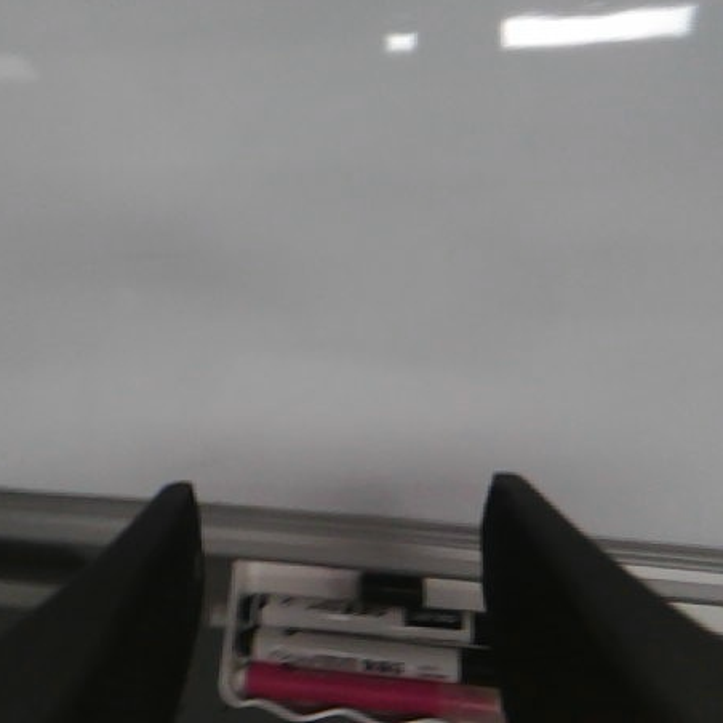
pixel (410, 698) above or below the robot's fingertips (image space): below
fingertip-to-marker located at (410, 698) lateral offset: 3.2 cm to the right
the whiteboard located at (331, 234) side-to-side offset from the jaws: 0.3 cm to the left
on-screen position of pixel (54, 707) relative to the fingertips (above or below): below
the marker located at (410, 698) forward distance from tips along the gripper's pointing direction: 19.1 cm
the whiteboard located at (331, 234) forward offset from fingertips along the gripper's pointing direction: 11.1 cm
